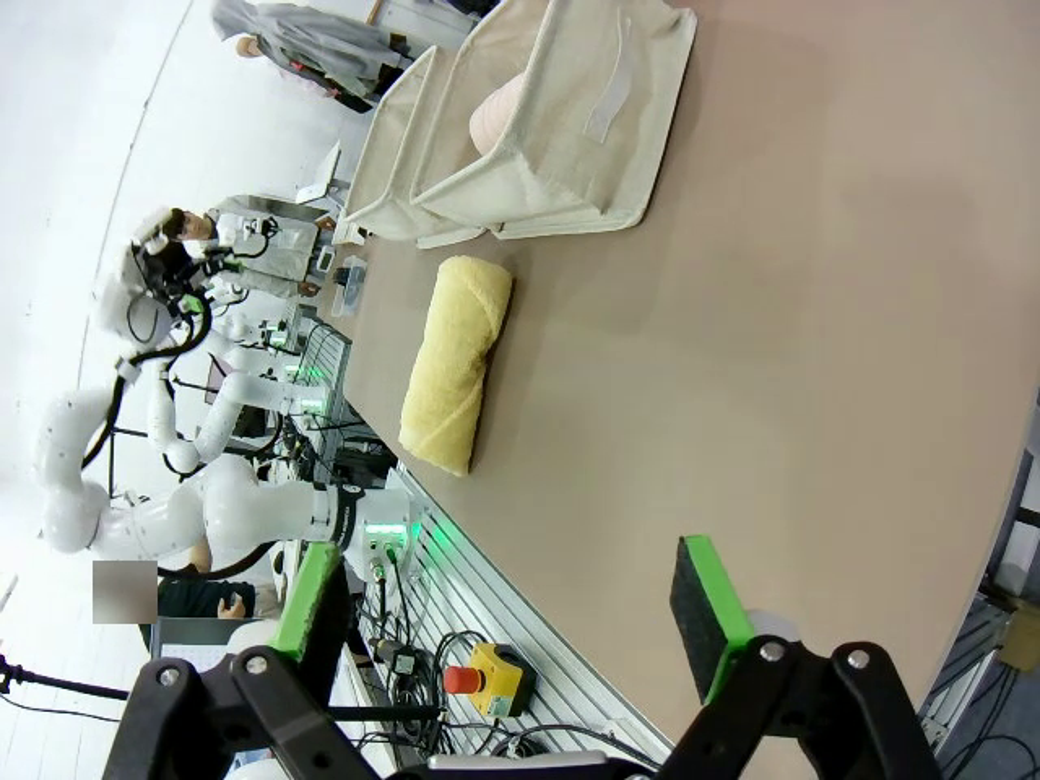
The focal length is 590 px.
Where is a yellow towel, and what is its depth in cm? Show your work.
Location: (457, 366)
Edge pixels: (429, 463), (479, 259)
Size in the image = √((479 - 429)² + (463 - 259)²) = 210 px
True size ≈ 21.3 cm
Distance from the camera = focal length · true size / size in the image = 590 · 21.3 / 210 = 59.8 cm
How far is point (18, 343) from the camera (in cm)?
340.9
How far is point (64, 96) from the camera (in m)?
3.26
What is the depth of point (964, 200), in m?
0.22
